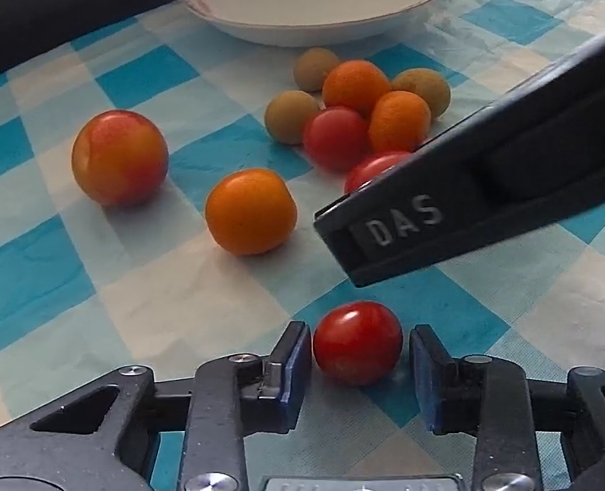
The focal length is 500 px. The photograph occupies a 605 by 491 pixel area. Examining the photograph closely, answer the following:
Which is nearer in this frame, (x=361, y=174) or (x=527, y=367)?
(x=527, y=367)

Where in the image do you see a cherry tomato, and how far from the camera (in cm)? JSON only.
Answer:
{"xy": [356, 342], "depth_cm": 14.9}

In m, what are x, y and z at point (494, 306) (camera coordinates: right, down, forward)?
(0.070, 0.023, 0.176)

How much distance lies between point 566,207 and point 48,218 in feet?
0.731

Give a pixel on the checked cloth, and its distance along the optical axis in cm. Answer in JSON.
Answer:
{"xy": [27, 278], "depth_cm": 19.8}

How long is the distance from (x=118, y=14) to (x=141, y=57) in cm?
8.4

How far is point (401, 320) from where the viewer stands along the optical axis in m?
0.176

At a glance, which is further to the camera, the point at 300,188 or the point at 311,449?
the point at 300,188

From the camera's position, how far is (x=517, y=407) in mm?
81

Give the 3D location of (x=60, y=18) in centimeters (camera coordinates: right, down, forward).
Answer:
(-19.6, -17.4, 33.6)

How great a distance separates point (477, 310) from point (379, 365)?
0.049 m

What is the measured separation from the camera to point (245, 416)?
106 millimetres

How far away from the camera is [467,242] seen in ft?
0.283

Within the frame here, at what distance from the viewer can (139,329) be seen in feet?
0.592

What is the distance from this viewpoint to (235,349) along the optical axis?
173 millimetres

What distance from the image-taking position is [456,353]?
0.544 feet

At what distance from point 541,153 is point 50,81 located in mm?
336

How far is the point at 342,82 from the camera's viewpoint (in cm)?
23.0

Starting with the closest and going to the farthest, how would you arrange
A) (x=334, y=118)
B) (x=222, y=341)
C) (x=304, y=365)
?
1. (x=304, y=365)
2. (x=222, y=341)
3. (x=334, y=118)
